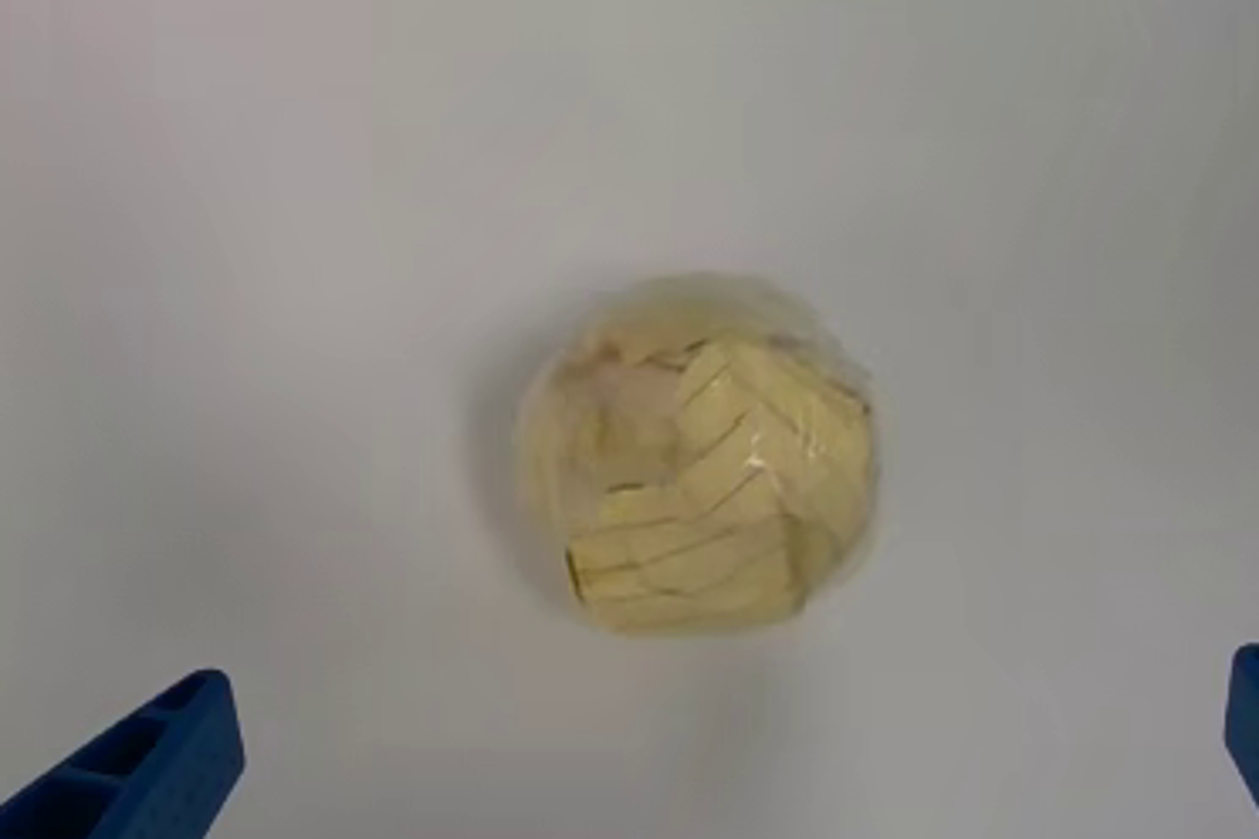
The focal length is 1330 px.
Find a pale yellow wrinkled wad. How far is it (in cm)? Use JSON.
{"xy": [692, 455], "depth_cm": 21.1}
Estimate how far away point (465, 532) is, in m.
0.254
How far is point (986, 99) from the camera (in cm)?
32.7
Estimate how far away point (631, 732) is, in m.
0.246
